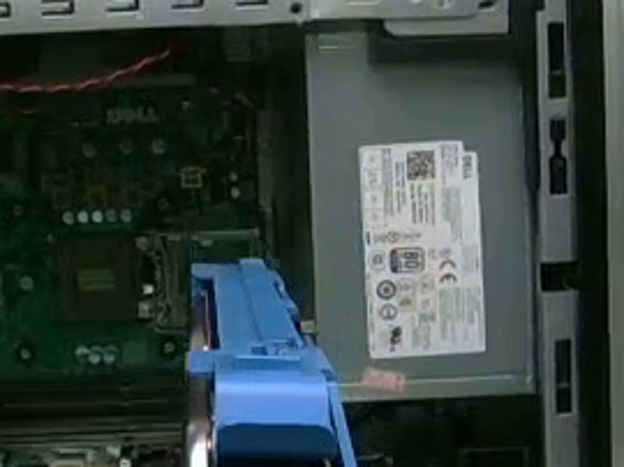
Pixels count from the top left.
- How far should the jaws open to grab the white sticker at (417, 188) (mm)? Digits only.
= 41
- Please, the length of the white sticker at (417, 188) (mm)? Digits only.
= 76
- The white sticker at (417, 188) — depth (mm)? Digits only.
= 328
